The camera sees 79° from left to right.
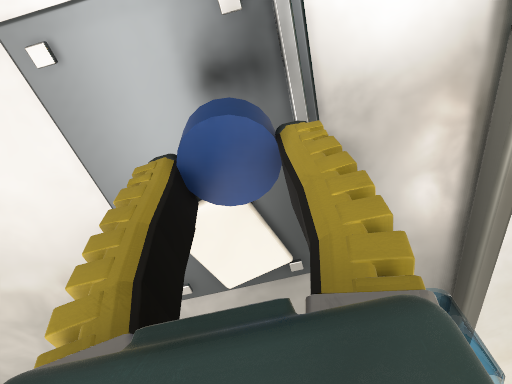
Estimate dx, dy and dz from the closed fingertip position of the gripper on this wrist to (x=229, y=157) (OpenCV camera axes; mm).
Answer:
(-1, -6, -10)

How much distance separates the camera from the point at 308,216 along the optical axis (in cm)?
8.6

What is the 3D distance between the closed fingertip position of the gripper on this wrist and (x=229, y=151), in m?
0.014

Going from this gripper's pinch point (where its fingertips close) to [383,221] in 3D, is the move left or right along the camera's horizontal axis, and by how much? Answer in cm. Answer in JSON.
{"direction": "right", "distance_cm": 4.1}

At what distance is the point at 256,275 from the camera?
0.290 m

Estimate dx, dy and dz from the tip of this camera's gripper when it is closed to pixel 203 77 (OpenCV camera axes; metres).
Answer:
(-0.023, -0.061, 0.052)

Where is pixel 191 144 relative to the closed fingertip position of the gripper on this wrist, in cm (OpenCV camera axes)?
(-1.6, -1.0, -1.5)

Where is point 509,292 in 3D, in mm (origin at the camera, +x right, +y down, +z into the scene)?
(1506, 597, 1858)

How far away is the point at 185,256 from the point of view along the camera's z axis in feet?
0.389

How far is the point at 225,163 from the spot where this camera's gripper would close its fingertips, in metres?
0.010

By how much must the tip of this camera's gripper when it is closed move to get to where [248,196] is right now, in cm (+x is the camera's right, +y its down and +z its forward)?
(0.6, 1.1, 0.2)

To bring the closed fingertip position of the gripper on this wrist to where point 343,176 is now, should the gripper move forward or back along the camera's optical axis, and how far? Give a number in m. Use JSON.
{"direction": "back", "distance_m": 0.048}

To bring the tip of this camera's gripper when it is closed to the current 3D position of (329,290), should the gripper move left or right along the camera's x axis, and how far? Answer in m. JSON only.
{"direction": "right", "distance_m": 0.025}

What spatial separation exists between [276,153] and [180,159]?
40 millimetres

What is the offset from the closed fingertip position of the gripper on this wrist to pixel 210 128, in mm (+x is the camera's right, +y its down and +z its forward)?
(-8, -16, -18)

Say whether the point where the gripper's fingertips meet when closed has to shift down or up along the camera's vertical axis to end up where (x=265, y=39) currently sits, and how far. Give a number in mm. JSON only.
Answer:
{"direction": "up", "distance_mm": 80}

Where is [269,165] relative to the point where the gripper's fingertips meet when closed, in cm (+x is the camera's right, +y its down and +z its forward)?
(1.5, -0.3, -0.7)

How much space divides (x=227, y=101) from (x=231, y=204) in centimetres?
4.5

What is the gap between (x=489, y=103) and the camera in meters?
0.226

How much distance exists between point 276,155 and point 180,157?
0.039m
